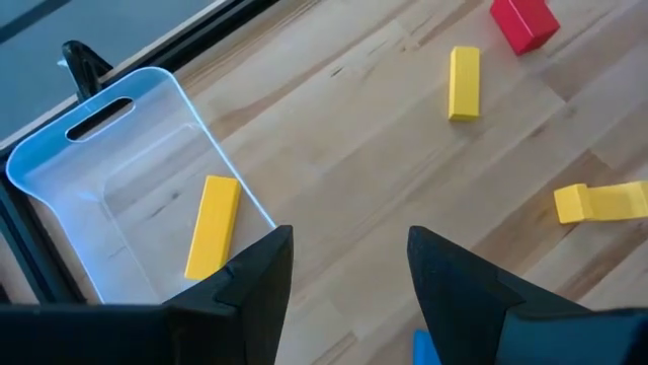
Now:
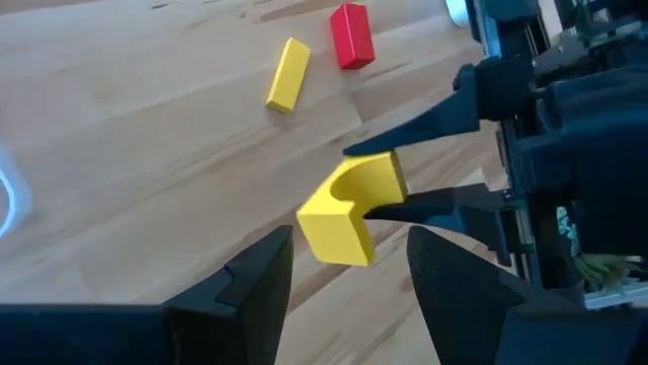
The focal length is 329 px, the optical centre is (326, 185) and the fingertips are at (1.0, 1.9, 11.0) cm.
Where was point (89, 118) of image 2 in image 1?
[310, 177]
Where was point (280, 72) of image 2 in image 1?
[454, 83]
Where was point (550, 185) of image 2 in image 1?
out of view
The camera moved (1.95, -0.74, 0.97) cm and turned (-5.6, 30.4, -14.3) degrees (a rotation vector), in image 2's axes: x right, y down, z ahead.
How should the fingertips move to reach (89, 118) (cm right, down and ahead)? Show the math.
Match in image 1: (310, 177)
Lens distortion: small, but the point shifts too little to triangulate reliably
Depth ≈ 24.9 cm
Right of the camera ≈ -18.1 cm
Down from the camera ≈ -5.2 cm
Offset = (right, down, depth) − fingertips = (-18.1, -5.2, 24.9) − (1.0, 1.9, 11.0) = (-19.1, -7.1, 13.9) cm
Between the fingers? no
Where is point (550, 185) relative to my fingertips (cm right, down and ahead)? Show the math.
Match in image 1: out of view, so can't triangulate
Depth ≈ 14.4 cm
Right of the camera = (x − centre x) × depth ÷ focal length = (550 − 326) × 14.4 ÷ 329 = 9.8 cm
Down from the camera = (y − centre y) × depth ÷ focal length = (185 − 185) × 14.4 ÷ 329 = 0.0 cm
Offset = (right, down, depth) − fingertips = (9.8, 0.0, 14.4) − (1.0, 1.9, 11.0) = (8.8, -1.9, 3.4) cm
Between the fingers? no
